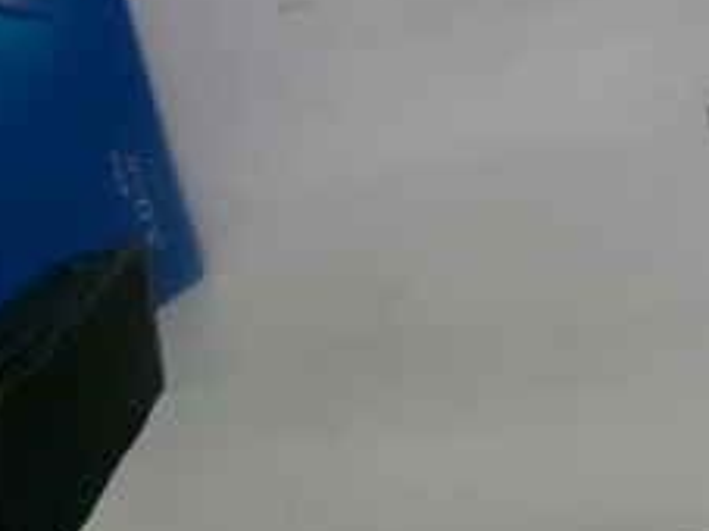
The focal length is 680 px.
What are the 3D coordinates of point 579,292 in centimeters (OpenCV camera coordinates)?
(7.9, 0.9, 23.5)

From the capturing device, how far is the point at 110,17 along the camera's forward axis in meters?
0.221

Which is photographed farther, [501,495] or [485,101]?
[501,495]

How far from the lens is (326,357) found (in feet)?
0.853

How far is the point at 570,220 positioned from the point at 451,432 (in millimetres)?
93

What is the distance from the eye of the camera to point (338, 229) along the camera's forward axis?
244 millimetres

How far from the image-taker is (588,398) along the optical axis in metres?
0.246

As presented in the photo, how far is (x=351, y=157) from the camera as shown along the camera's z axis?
23.5cm

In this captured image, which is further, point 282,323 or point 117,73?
point 282,323

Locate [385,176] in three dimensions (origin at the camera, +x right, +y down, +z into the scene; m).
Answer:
(0.011, -0.031, 0.235)

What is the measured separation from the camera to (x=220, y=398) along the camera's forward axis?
0.273 meters

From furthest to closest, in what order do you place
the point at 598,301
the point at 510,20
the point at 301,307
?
the point at 301,307 → the point at 598,301 → the point at 510,20

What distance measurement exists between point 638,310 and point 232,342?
0.493 feet

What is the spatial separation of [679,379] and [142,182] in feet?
0.651

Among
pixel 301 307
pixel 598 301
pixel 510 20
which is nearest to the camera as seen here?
pixel 510 20

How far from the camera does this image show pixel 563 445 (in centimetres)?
25.3

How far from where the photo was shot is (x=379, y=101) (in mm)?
228

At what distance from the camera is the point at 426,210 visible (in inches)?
9.30

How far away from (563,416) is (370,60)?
147 millimetres

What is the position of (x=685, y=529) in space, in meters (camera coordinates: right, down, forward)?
(0.125, 0.100, 0.255)

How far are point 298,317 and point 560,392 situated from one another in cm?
10.1

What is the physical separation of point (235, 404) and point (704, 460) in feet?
0.584

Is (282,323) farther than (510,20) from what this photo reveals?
Yes
